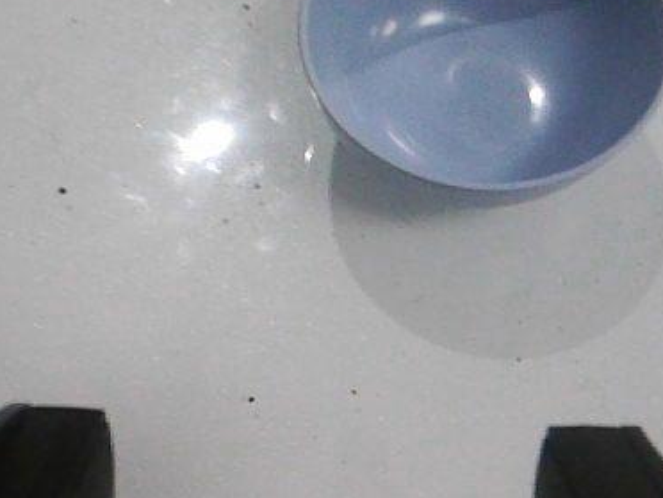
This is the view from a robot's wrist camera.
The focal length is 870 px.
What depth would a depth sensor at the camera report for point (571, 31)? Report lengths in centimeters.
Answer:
About 35.5 centimeters.
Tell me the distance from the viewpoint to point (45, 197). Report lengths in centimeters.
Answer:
About 34.8 centimeters.
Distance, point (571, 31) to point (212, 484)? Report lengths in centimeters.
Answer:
About 22.4 centimeters.
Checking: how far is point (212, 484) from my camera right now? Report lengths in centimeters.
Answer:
About 30.6 centimeters.
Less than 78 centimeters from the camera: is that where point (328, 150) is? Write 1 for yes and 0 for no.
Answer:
1
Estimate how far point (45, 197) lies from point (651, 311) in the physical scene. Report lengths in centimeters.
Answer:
About 23.9 centimeters.
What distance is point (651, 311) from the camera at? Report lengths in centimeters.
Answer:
About 33.0 centimeters.
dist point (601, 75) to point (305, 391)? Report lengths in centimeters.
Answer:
About 16.5 centimeters.
